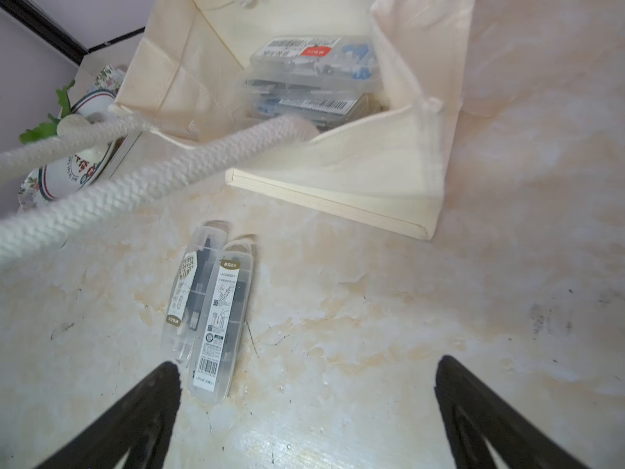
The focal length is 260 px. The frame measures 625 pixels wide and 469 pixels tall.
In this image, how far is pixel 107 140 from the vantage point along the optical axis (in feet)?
0.495

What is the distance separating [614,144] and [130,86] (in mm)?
358

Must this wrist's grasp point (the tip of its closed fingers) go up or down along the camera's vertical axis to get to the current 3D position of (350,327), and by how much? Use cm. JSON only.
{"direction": "down", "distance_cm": 2.6}

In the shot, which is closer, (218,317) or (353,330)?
(353,330)

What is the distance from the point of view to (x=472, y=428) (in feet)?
0.267

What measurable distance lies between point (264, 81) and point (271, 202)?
0.364 feet

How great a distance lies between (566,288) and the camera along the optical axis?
0.183 metres

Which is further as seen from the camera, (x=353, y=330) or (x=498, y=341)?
(x=353, y=330)

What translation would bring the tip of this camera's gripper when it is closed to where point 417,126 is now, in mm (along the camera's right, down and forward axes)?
(46, -91, 15)

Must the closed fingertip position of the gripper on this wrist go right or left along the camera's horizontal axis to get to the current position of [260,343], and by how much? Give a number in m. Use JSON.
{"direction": "left", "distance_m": 0.049}

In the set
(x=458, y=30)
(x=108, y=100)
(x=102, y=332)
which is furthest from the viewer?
(x=108, y=100)

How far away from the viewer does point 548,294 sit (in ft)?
0.608

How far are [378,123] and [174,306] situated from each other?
26.6cm

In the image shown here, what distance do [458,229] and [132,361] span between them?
1.195 ft

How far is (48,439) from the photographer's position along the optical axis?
31.8cm

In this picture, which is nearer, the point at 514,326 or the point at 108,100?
the point at 514,326

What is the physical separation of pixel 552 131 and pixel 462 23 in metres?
0.123

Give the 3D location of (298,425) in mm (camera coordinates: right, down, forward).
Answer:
(-12, 147, 222)

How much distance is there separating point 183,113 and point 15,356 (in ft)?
1.482

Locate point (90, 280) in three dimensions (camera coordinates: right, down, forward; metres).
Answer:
(-0.315, 0.061, 0.369)

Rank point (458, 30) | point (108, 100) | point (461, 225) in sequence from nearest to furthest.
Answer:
point (458, 30) < point (461, 225) < point (108, 100)

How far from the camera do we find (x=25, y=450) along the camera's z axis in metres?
0.327

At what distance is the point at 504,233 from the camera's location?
8.01 inches

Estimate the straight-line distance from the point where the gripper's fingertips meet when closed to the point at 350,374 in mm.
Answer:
138

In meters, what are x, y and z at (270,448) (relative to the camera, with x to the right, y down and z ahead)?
(-0.036, 0.167, 0.225)

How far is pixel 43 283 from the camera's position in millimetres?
409

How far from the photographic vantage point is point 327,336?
0.232 meters
